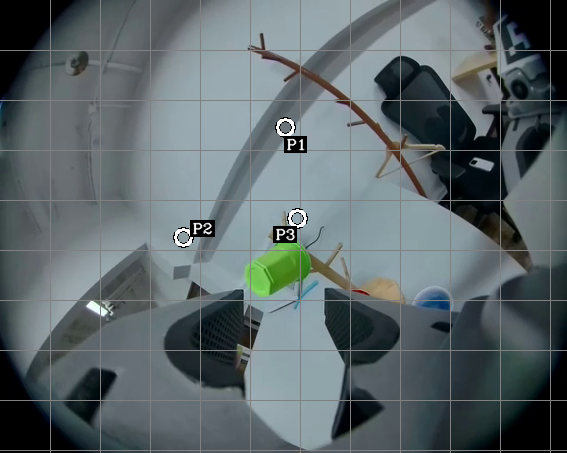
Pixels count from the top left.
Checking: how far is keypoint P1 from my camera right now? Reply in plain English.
The range from the camera to keypoint P1 is 75.8 centimetres.
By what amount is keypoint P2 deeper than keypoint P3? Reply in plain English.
How much farther keypoint P2 is than keypoint P3 from the camera: 22.2 centimetres.
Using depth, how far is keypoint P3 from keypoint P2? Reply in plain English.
The segment joining keypoint P3 and keypoint P2 has a length of 121.8 centimetres.
